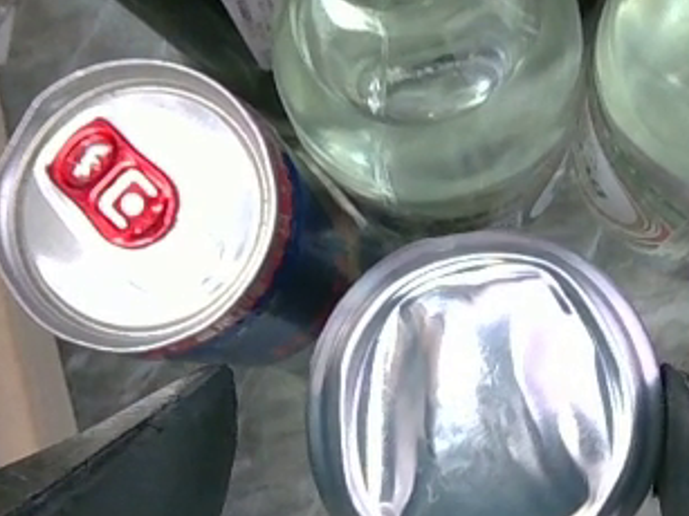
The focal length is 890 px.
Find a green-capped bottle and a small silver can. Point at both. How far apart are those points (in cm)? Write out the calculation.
Green-capped bottle: at (432, 34), depth ≈ 14.4 cm
Small silver can: at (485, 389), depth ≈ 13.2 cm
Gap in the image plane ≈ 5.7 cm
Depth gap = 14.4 − 13.2 = 1.2 cm
Distance = √(gap in the image plane² + depth gap²) = √(5.7² + 1.2²) = 5.8 cm
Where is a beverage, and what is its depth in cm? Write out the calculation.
Position in the image: (155, 229)
Opposite edges: (88, 346), (247, 112)
Apparent size = √((247 − 88)² + (346 − 112)²) = 283 px
Real size ≈ 4.9 cm
Depth = focal length × real size ÷ apparent size = 890 × 4.9 ÷ 283 = 15.4 cm
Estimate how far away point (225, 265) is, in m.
0.152
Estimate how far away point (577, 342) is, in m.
0.134
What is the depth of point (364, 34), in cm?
14.3
